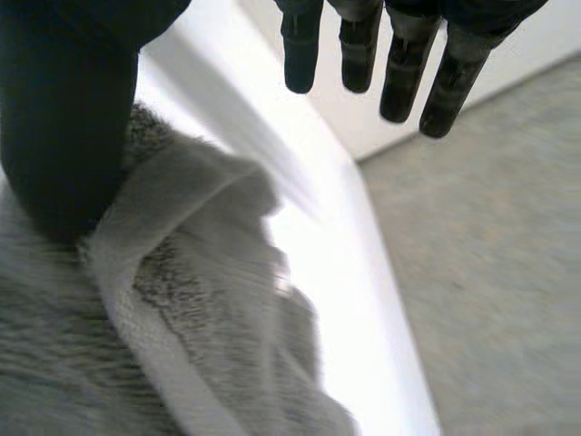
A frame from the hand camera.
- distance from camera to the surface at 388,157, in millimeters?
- 838 mm
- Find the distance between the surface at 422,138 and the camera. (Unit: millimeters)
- 810 mm
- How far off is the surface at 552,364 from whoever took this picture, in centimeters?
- 50.2 cm
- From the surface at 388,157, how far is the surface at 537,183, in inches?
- 12.1 in
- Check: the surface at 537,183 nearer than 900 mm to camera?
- yep
